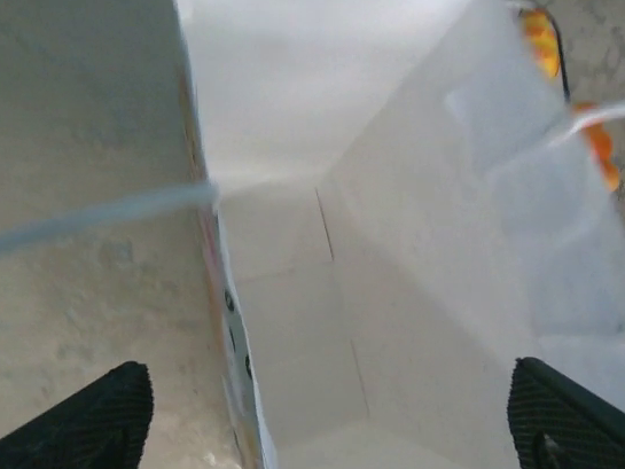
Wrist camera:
### Depth to pixel [391, 307], please.
30.1 cm

### Pixel [508, 125] — depth?
16.1 cm

### Can you tell how far pixel [376, 273] is from the camera?
31.1 cm

